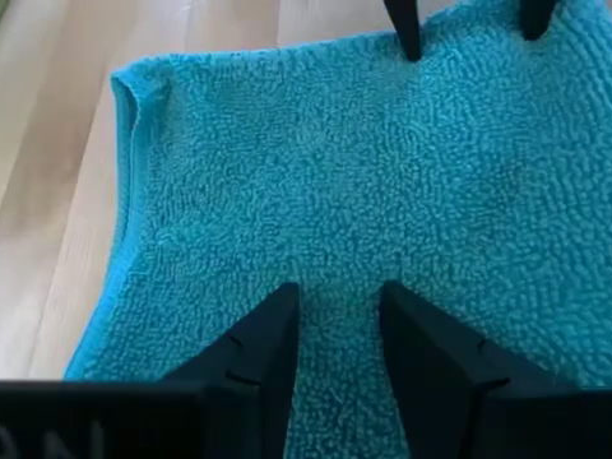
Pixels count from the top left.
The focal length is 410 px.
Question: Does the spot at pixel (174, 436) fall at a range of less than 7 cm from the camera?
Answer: Yes.

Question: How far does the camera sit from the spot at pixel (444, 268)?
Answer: Around 10.4 cm.

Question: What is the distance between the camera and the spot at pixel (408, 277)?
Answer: Around 10.6 cm.

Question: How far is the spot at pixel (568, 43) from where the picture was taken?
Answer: Around 11.2 cm.

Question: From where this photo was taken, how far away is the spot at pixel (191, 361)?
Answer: Around 6.6 cm.

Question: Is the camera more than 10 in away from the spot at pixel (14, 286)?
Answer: No.

